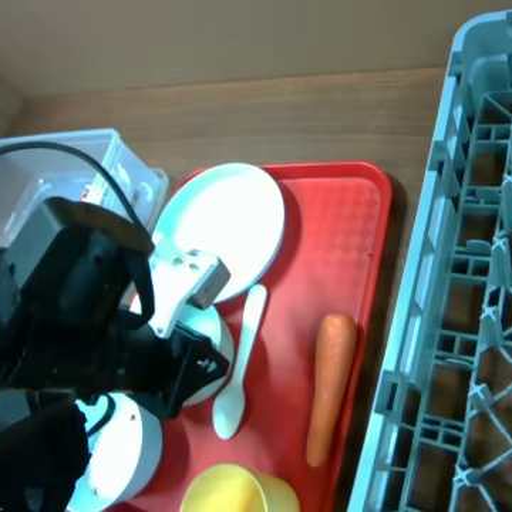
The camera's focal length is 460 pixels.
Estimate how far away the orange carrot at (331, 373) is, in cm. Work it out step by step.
Physical span ≈ 12.8 cm
Edges: (319, 465), (340, 314)
Span in pixels = sqrt((340 - 319)^2 + (465 - 314)^2) = 152 px
Distance = focal length * physical span / span in pixels = 460 * 12.8 / 152 = 38.7 cm
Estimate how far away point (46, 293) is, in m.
0.256
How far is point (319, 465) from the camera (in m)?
0.397
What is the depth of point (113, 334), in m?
0.311
